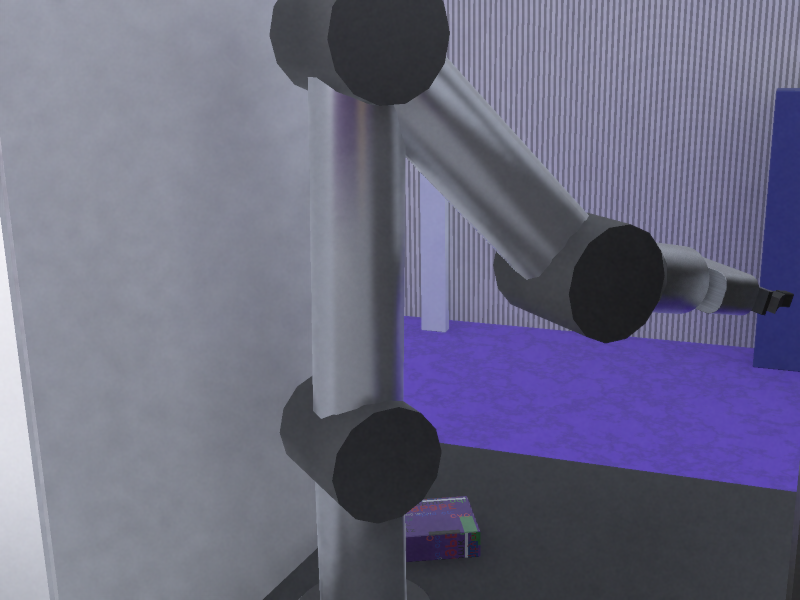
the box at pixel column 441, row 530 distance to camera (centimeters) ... 97.8
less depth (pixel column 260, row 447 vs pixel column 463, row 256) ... pixel column 260, row 447
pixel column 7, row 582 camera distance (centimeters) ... 69.3
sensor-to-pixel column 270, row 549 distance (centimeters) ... 92.3
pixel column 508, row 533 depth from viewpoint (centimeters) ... 102.5
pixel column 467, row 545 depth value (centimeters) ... 97.8
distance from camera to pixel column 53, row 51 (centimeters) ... 62.5
